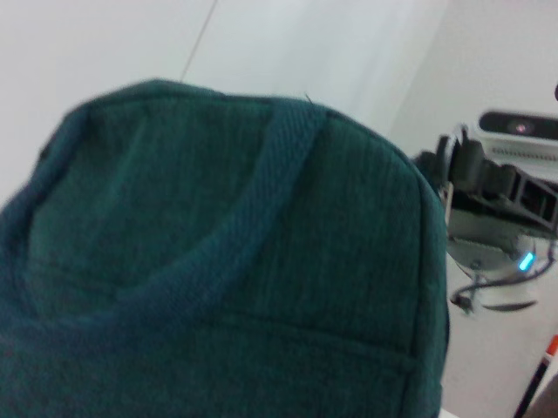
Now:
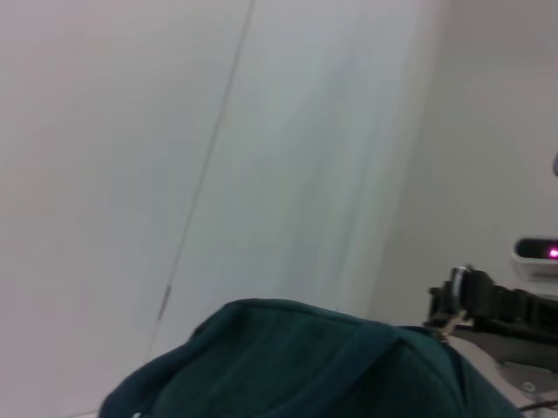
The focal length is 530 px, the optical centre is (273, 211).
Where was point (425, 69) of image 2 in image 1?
out of view
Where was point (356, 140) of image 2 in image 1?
[356, 49]
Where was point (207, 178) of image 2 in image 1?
[195, 48]
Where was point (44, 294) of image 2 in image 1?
[13, 128]
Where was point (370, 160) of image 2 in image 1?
[366, 75]
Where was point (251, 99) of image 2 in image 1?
out of view
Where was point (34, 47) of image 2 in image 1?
out of view
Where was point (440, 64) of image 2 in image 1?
out of view
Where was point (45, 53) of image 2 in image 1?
out of view
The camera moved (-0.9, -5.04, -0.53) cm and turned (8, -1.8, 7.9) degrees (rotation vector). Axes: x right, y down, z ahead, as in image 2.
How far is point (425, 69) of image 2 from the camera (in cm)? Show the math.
Match in image 1: out of view, so can't triangulate
Depth ~ 156.9 cm
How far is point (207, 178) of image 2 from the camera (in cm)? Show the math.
Match in image 1: (195, 48)
Lens distortion: small
With the camera's turn undone = (195, 48) rotated by (-8, 1.8, -7.9) degrees = (198, 137)
Disparity in y = 137 - 178 = -41 px
Pixels from centre = 137 - 211 = -74 px
Depth = (focal length * move down - pixels from centre * move ahead) / disparity = (530 * (-5.04) - (-74) * (-0.53)) / (-41) = (-2671.2 - 39.22) / (-41) = -2710.42 / (-41) = 66.1 cm
